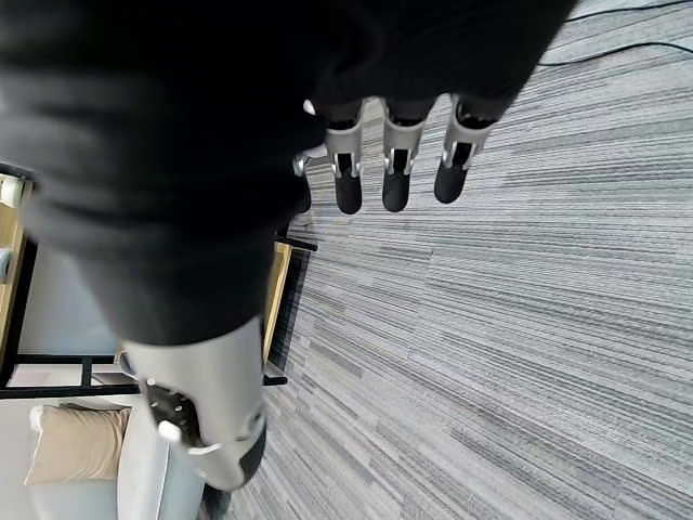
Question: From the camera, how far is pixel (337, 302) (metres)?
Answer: Around 1.133 m

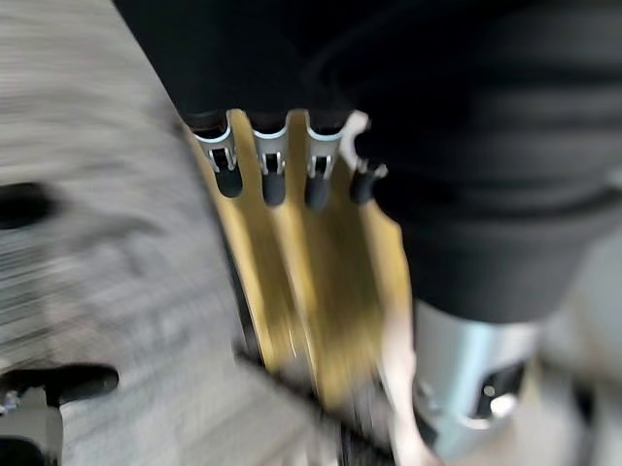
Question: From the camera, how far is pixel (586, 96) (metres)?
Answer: Around 0.069 m

